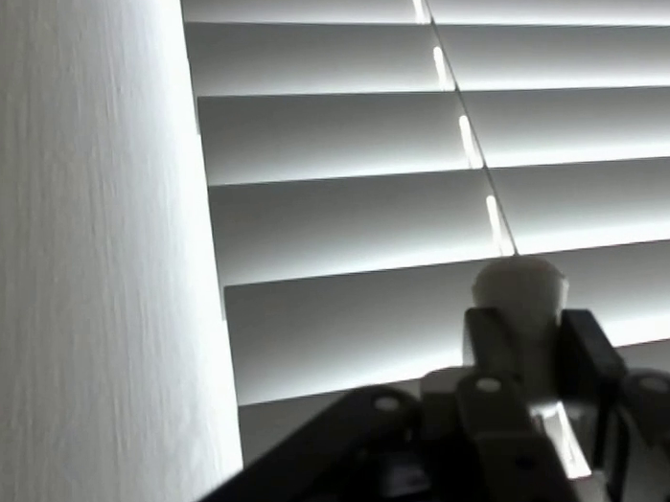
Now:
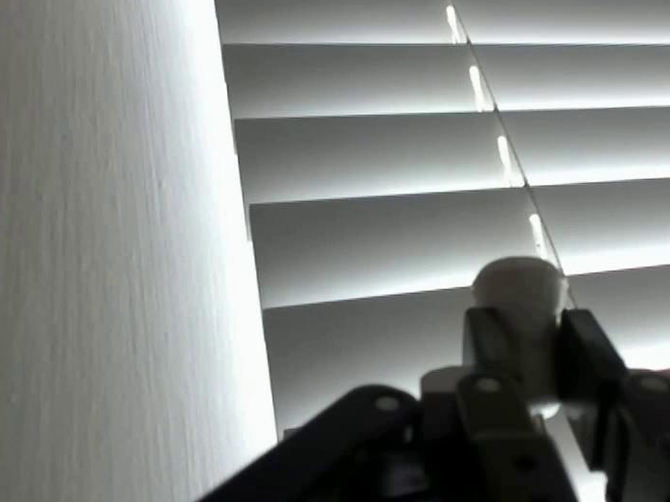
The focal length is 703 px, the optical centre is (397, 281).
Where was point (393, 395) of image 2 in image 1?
on the gripper
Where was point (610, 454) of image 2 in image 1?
on the gripper
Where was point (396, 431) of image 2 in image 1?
on the gripper
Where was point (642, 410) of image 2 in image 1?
on the gripper
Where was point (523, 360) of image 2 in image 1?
on the gripper
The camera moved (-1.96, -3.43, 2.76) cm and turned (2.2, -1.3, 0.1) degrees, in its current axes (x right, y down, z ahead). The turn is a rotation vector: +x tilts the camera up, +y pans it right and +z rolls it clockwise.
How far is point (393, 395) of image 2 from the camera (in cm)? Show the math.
Match in image 1: it moves with the camera, so can't triangulate
Depth ≈ 12.0 cm
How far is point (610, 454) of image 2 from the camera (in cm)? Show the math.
Match in image 1: it moves with the camera, so can't triangulate
Depth ≈ 13.0 cm
